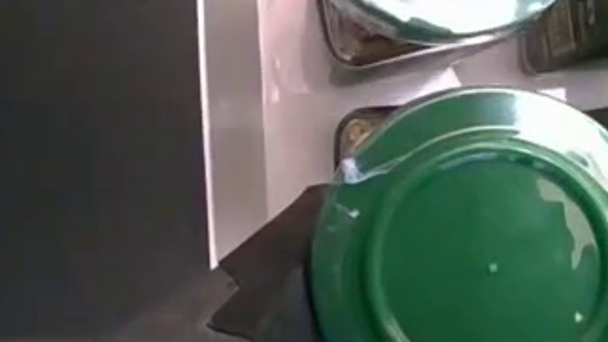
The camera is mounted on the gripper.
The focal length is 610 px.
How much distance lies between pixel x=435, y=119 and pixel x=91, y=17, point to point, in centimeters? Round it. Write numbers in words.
Fifteen centimetres
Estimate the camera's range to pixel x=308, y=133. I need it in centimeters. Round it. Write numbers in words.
Nineteen centimetres
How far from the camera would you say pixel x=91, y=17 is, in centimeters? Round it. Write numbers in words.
Twenty centimetres
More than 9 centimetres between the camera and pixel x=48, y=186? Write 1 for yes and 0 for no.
1
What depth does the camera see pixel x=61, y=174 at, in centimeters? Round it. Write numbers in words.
Twenty centimetres
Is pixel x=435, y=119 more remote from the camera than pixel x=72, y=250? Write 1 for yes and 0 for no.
0
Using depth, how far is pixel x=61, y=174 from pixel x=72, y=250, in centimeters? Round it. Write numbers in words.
Two centimetres
